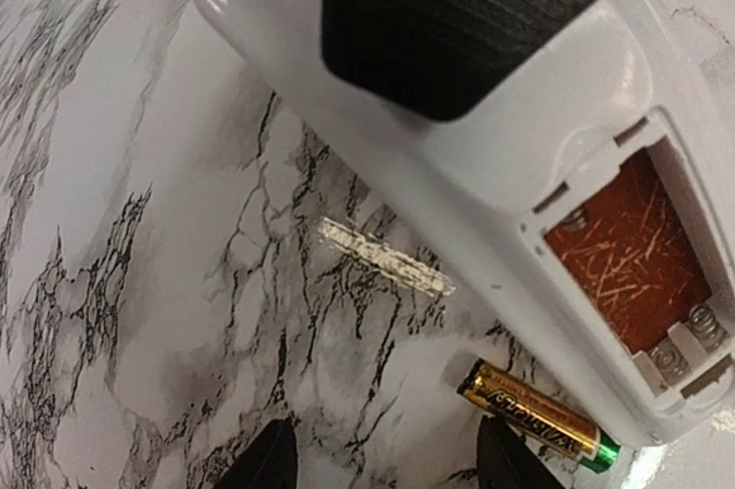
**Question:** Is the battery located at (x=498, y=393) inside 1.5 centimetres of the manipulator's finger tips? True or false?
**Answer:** False

